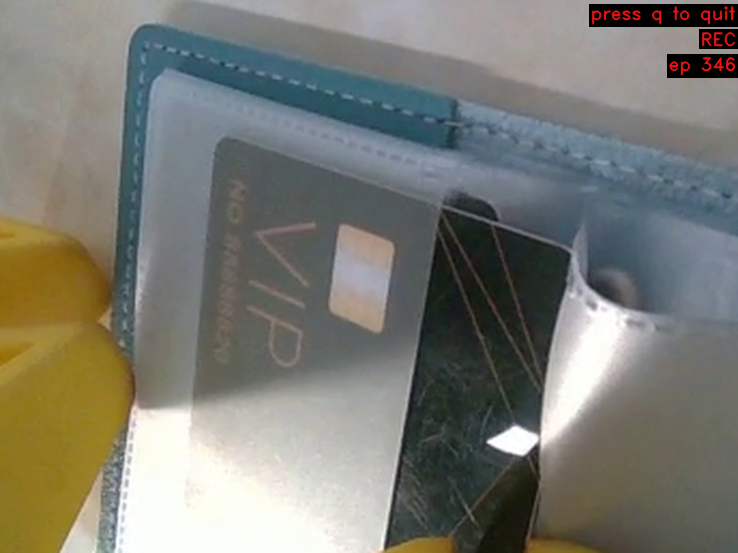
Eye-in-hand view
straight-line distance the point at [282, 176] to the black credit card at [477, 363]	34 millimetres
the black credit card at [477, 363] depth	90 millimetres
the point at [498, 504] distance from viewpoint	91 millimetres
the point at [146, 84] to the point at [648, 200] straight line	73 millimetres
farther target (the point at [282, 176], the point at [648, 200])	the point at [282, 176]
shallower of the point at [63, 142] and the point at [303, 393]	the point at [303, 393]
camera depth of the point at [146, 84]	120 millimetres
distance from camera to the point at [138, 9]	136 millimetres
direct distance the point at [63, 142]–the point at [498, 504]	105 millimetres
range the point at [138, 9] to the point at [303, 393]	69 millimetres
